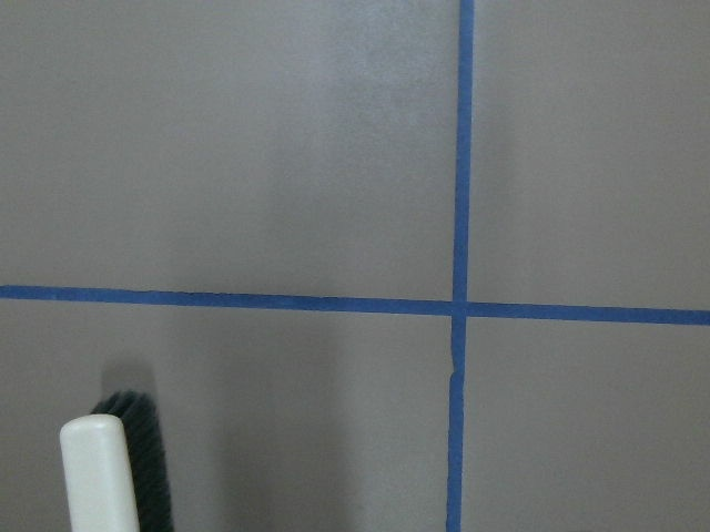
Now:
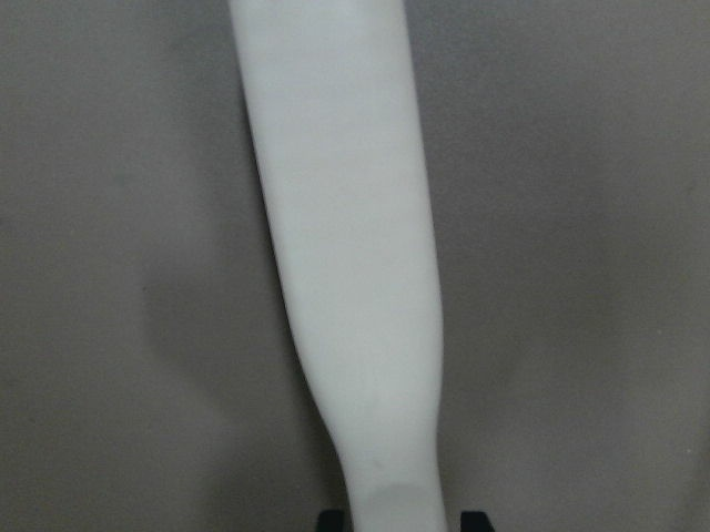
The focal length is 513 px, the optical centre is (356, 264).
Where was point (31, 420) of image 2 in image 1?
out of view
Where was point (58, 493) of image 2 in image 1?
out of view
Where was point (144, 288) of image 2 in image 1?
out of view
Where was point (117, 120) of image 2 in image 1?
[40, 483]
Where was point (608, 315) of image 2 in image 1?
out of view
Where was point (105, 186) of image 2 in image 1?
[32, 514]
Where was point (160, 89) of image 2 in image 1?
[60, 469]
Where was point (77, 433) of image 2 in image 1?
out of view
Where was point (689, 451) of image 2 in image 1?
out of view
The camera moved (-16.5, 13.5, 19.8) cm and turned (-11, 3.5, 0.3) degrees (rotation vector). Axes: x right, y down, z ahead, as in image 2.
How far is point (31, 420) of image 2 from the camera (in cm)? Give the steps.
Match in image 1: out of view, so can't triangulate
Estimated depth ≈ 18.8 cm
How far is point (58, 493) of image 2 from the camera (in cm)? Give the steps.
Match in image 1: out of view, so can't triangulate
Estimated depth ≈ 19.2 cm
